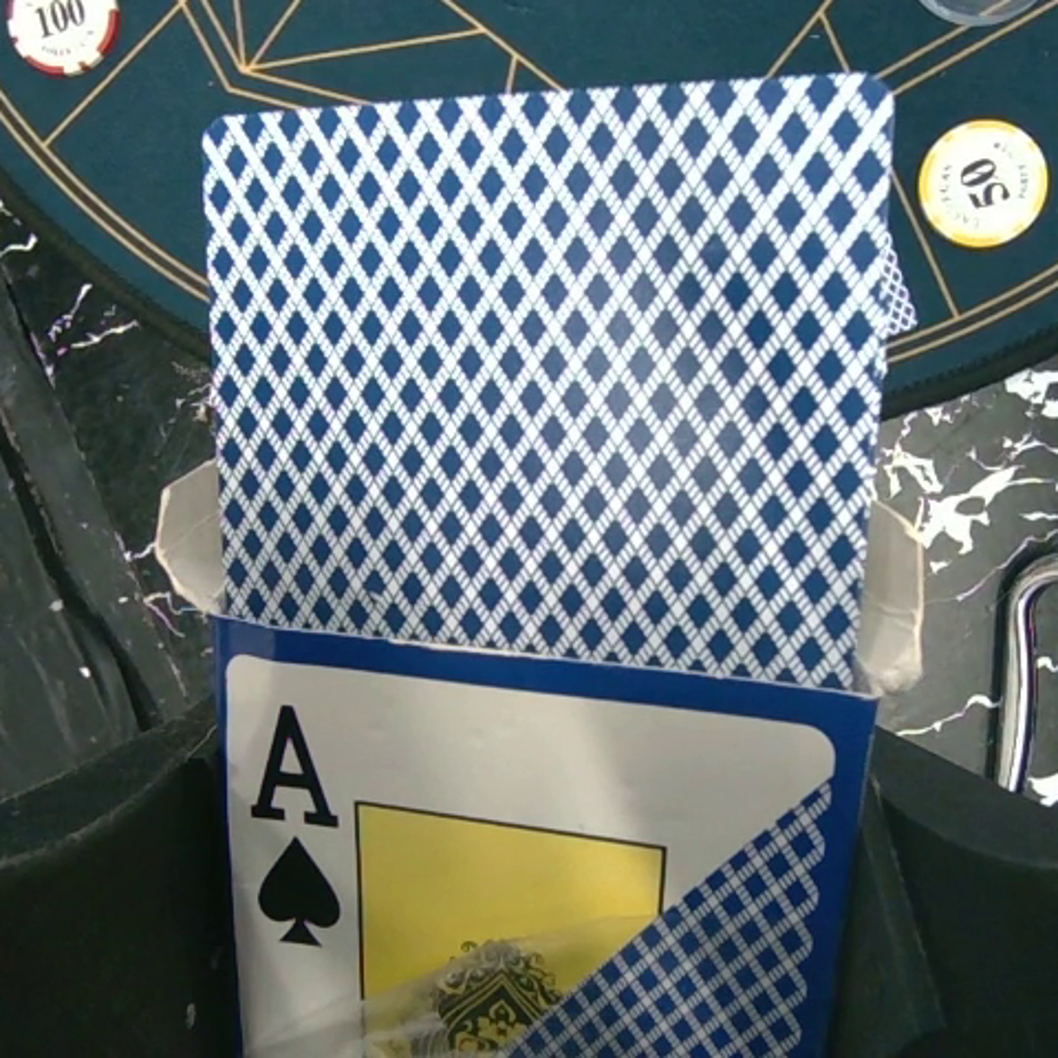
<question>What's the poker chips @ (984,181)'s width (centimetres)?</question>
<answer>4.1 centimetres</answer>
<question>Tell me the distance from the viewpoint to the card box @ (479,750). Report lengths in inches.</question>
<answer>3.5 inches</answer>
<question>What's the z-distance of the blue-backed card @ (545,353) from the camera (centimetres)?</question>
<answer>8.3 centimetres</answer>
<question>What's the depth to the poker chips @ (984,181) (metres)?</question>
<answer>0.306 metres</answer>
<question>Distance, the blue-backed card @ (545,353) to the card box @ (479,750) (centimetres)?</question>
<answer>3.7 centimetres</answer>
